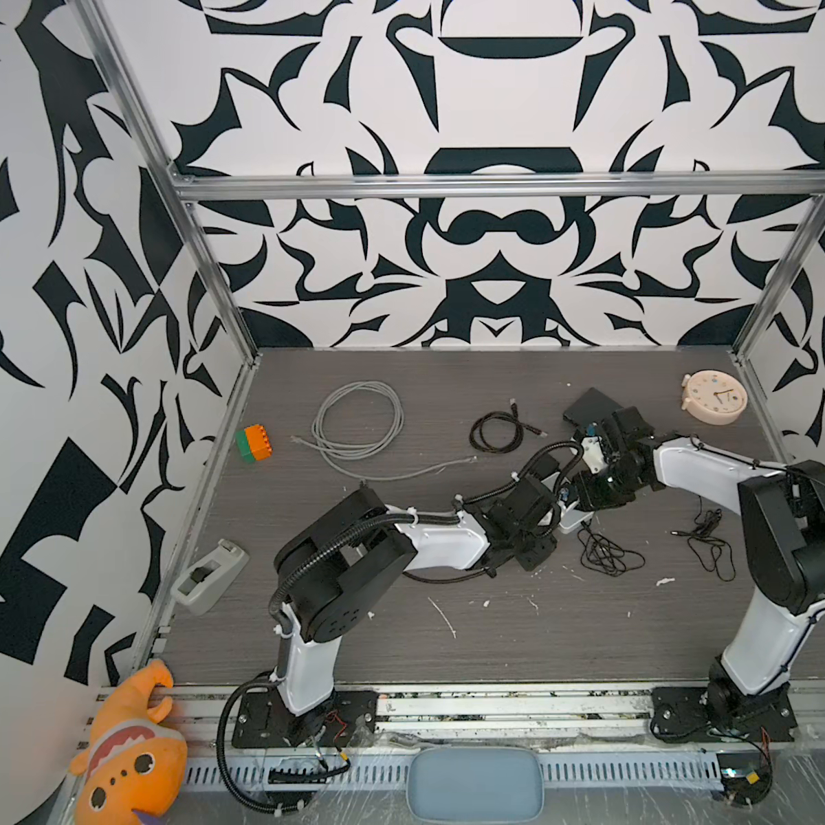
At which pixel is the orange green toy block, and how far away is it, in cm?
(253, 442), 105.5 cm
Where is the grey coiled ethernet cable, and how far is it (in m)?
(335, 452), 1.049 m
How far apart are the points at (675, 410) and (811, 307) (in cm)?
32.9
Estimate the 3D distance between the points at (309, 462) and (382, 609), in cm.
34.0
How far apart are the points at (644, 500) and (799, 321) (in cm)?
50.4
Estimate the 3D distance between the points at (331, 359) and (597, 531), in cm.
73.8
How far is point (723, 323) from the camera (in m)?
1.24
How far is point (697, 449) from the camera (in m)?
0.66
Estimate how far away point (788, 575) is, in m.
0.49
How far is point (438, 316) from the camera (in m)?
1.22
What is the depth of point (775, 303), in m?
1.16
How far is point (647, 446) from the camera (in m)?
0.72
